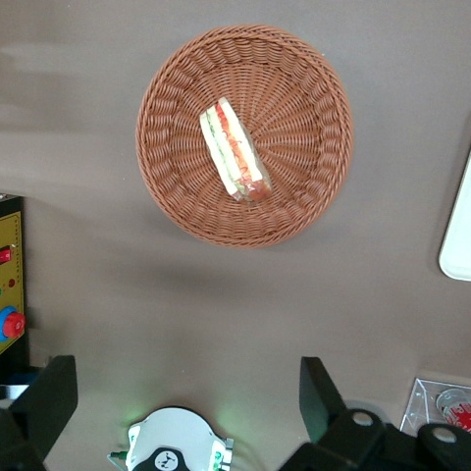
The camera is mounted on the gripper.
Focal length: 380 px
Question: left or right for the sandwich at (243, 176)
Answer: right

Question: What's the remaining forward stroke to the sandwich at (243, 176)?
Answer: about 31.9 centimetres

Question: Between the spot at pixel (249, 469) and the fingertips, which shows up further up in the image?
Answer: the fingertips

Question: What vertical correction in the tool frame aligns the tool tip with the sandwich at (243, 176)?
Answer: up: 7.9 centimetres

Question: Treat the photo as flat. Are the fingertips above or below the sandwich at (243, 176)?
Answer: below

